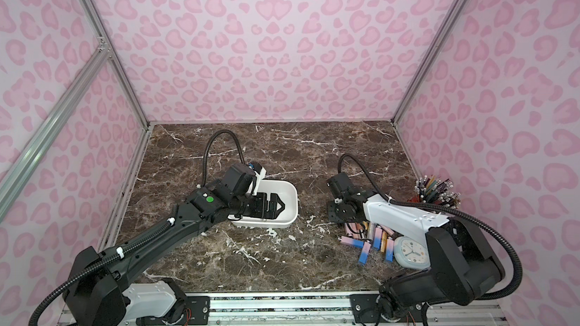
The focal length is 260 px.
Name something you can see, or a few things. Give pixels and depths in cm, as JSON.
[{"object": "bundle of coloured pencils", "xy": [431, 183], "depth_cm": 85.5}, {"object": "aluminium corner frame post", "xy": [106, 40], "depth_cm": 93.2}]
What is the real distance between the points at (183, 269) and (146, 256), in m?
0.433
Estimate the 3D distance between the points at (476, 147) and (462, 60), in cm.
29.1
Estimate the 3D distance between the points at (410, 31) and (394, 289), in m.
0.855
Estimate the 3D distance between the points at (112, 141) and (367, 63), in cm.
105.4
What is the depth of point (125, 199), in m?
1.014
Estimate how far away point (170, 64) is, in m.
1.048
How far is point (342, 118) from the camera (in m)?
1.272
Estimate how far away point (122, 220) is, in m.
0.941
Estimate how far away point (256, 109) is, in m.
1.237
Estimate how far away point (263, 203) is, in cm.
67.5
